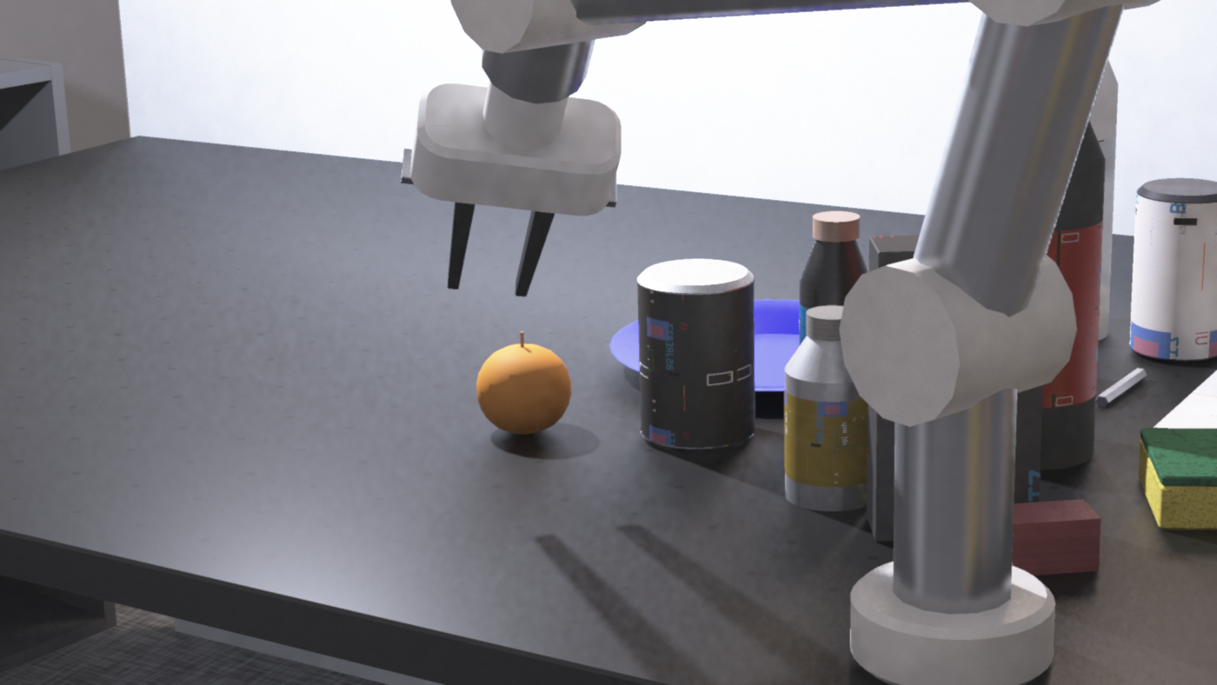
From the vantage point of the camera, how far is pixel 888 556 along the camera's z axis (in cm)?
118.8

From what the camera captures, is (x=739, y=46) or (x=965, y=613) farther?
(x=739, y=46)

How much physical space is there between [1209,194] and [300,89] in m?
1.138

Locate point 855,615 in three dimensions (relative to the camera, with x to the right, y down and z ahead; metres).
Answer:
(0.120, 0.133, 1.045)

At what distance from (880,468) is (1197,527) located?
0.606ft

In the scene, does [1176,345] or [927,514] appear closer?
[927,514]

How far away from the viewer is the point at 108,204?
2112 millimetres

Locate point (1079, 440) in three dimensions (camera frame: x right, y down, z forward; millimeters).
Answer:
(289, 60, 1319)

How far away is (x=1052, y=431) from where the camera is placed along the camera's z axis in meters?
1.309

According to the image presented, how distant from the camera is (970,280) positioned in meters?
0.970

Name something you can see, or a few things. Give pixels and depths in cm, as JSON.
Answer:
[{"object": "can", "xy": [1175, 272], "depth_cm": 149.5}]

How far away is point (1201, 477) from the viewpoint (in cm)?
120.4

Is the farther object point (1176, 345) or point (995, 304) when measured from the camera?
point (1176, 345)

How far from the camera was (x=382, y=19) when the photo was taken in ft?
7.360

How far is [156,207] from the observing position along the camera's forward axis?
2.095 metres

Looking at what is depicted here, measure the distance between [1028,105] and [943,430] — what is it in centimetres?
16.4

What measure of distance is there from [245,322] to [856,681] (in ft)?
2.569

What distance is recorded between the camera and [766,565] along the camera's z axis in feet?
3.874
